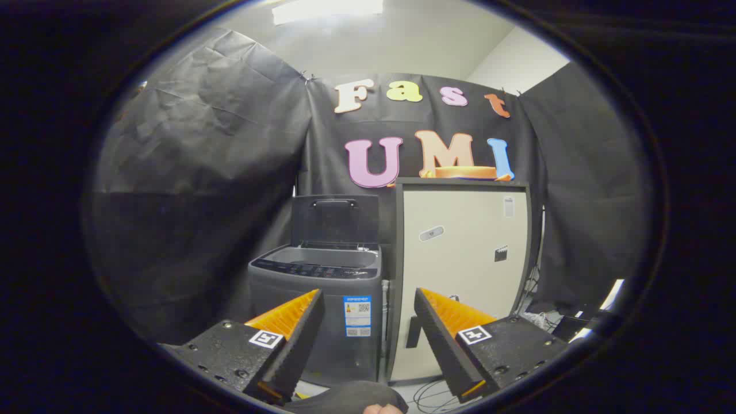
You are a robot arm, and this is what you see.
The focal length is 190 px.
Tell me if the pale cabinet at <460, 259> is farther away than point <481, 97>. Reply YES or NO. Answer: NO.
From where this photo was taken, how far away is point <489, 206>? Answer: Close to 38.2 cm.
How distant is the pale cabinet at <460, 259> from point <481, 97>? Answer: Roughly 128.9 cm.
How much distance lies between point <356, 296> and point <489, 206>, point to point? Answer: Around 39.1 cm.
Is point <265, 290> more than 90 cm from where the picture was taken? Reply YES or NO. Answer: NO.
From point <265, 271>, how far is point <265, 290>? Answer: Roughly 6.1 cm in a straight line.
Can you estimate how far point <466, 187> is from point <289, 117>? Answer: Approximately 90.5 cm.
